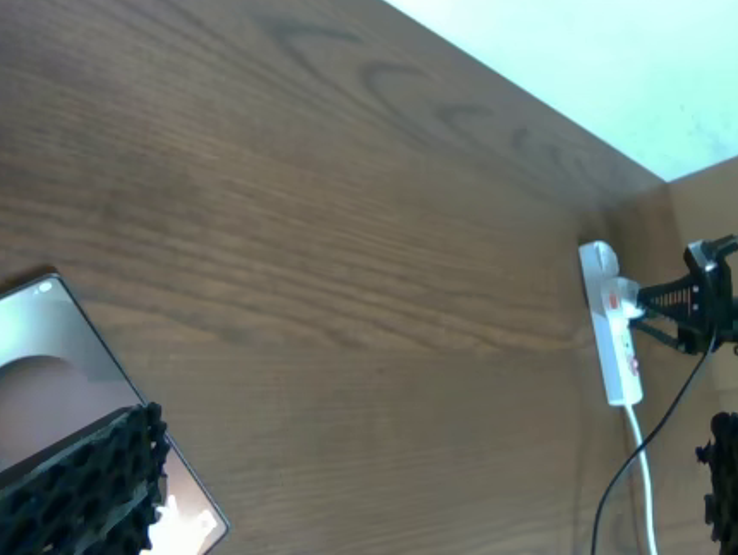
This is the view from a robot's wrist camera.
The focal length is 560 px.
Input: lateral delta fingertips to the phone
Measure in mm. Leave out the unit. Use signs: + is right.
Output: -198
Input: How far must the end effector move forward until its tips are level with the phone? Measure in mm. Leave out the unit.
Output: 128
